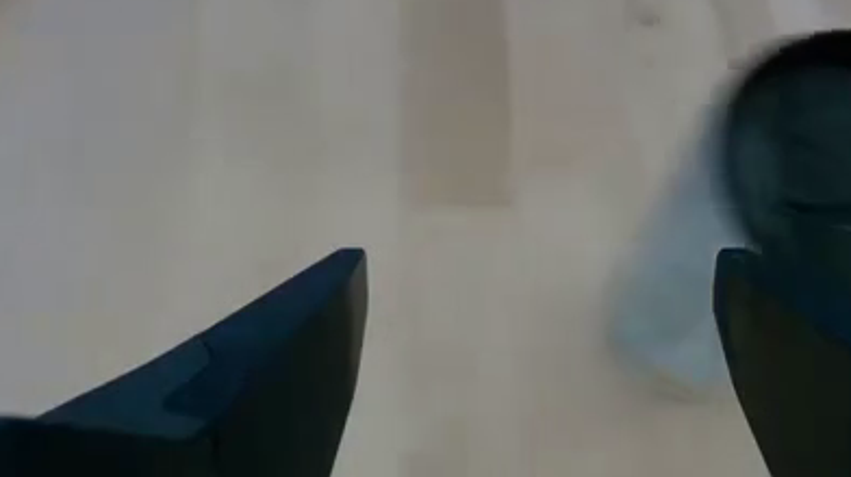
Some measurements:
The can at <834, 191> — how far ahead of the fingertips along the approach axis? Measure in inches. 0.5 inches
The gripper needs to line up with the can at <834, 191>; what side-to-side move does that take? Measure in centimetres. 5.1 centimetres to the right
